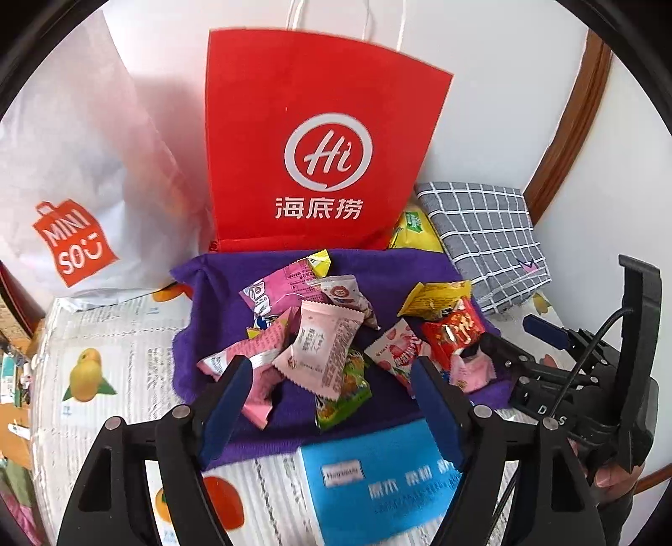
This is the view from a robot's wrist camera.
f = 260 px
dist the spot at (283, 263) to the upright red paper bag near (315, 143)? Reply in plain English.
The Euclidean distance from the spot at (283, 263) to the upright red paper bag near (315, 143) measures 5.6 inches.

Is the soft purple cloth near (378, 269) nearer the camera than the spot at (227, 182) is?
no

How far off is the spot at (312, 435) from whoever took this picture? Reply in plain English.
The spot at (312, 435) sits 7.8 inches from the camera.

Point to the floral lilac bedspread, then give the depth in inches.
I don't see any floral lilac bedspread in this image.

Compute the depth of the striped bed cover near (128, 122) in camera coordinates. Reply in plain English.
No striped bed cover in view, so I can't say.

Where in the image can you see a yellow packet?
(437, 298)

